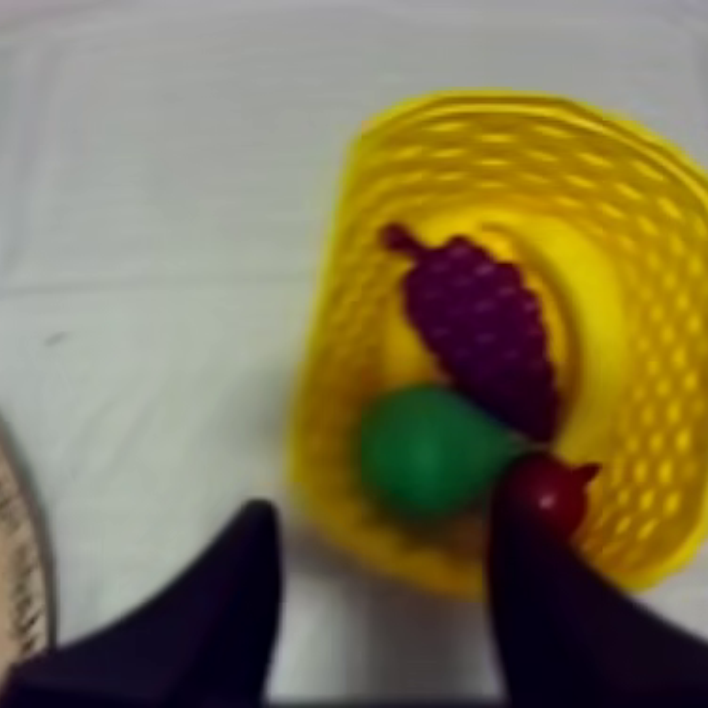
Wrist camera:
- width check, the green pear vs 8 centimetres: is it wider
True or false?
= False.
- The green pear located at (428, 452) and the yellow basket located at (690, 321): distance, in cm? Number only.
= 13.9
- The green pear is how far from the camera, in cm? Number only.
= 31.2
